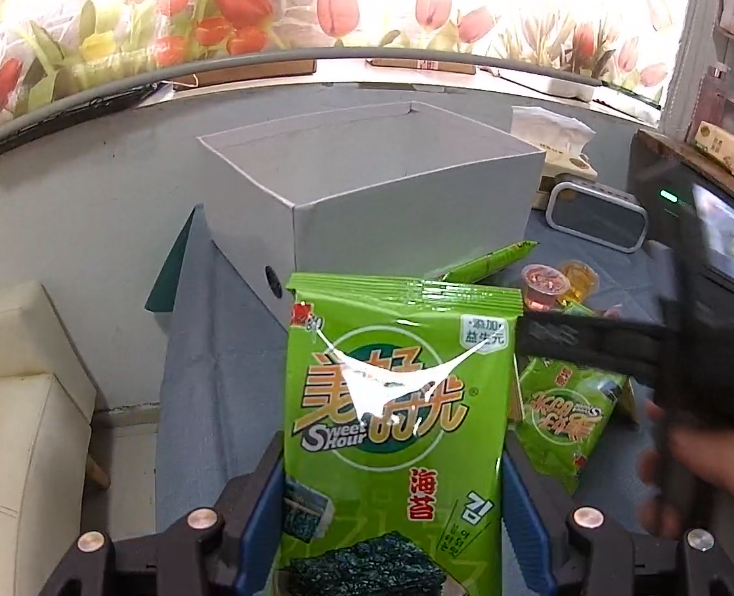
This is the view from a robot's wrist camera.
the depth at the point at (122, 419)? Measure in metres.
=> The camera is 0.854 metres from the point at (122, 419).
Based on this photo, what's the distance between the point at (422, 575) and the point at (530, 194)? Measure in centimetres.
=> 38.9 centimetres
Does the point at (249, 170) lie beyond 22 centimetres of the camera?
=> Yes.
